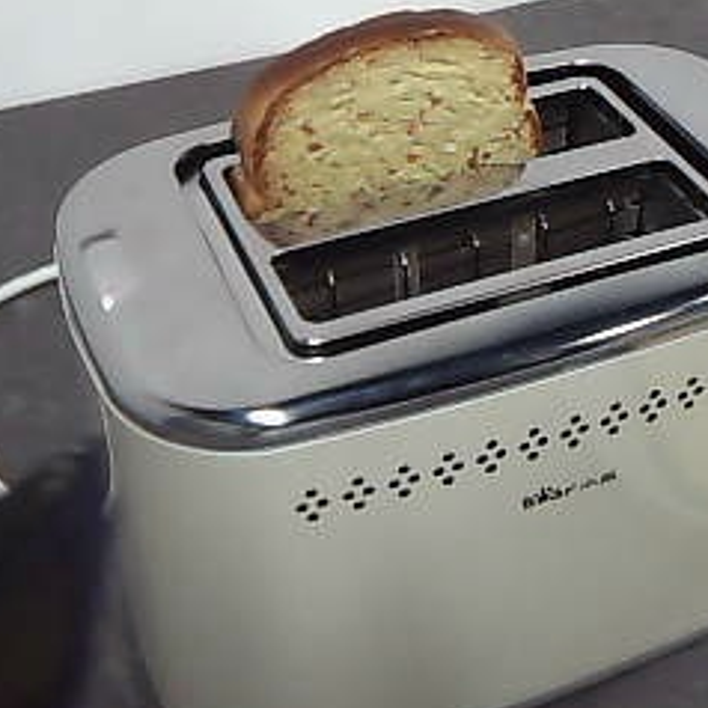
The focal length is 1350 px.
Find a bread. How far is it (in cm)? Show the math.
Location: (391, 117)
Edges: (239, 155), (524, 81)
Apparent size = √((524 - 239)² + (155 - 81)²) = 294 px
Actual size ≈ 9.9 cm
Depth = focal length × actual size / apparent size = 1350 × 9.9 / 294 = 45.5 cm
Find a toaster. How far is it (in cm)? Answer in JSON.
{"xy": [429, 450], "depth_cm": 37.7}
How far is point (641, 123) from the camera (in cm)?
47.1
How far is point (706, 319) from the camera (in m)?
0.393
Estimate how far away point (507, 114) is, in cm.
45.8
